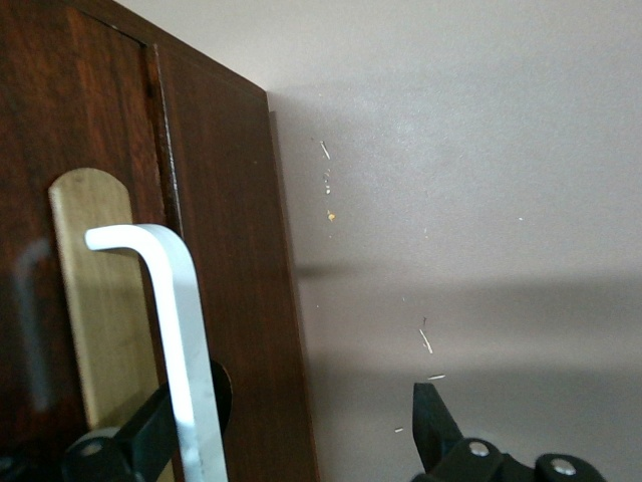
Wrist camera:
How far away does the drawer at 110,301 sit from the point where this was shot (cm)? Approx. 13.2 cm.
Tell me how far into the scene point 328,356 sits, measured from the camera. Use cm. Approx. 27.2 cm.
If you measured straight from the drawer at 110,301 to point 548,176 with a ruler, what would you get (cm)? Approx. 22.5 cm.
Is point 133,222 or is point 548,176 the farther one from the camera? Point 548,176.
Distance between point 328,356 and point 133,222 please
Use cm. Approx. 16.9 cm.
What's the depth to point 133,206 (cm)? Approx. 15.0 cm.
